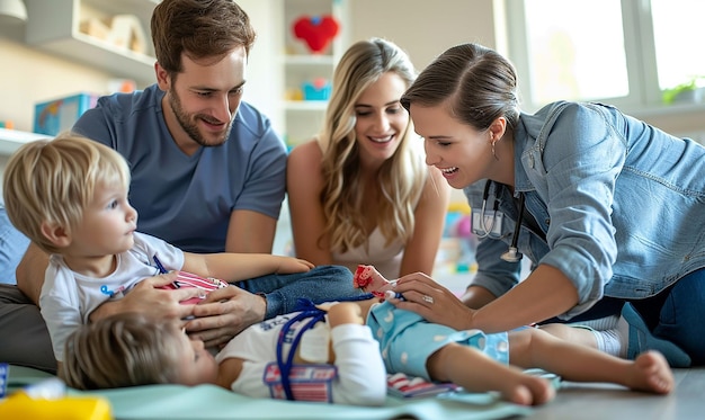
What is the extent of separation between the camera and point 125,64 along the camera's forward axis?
2.80m

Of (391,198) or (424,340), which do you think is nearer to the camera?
(424,340)

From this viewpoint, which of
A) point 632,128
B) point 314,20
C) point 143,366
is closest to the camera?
point 143,366

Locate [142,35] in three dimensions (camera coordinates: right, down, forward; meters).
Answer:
(-0.90, -0.75, 2.90)

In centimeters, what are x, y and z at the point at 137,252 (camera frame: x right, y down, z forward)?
(-45, 9, 141)

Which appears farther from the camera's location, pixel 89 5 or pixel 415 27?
pixel 415 27

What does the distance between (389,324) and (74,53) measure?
2.03 meters

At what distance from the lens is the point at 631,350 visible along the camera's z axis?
147 cm

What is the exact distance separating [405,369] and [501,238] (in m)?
0.62

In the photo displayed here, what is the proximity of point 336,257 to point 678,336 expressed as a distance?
1.05 meters

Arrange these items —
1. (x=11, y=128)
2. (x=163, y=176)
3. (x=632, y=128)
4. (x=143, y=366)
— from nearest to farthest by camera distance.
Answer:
(x=143, y=366) → (x=632, y=128) → (x=163, y=176) → (x=11, y=128)

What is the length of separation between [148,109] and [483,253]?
1.03 m

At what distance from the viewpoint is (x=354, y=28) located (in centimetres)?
380

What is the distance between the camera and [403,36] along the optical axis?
12.1ft

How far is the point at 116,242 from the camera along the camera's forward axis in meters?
1.25

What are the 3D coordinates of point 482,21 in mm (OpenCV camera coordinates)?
(682, -985, 3543)

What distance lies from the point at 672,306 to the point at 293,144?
2.58m

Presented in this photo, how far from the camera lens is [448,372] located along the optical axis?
3.58 feet

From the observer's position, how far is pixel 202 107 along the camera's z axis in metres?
1.73

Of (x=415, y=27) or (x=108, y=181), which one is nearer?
(x=108, y=181)

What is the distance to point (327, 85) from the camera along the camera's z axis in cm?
373

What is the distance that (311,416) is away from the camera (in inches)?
35.4

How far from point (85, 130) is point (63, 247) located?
66 centimetres
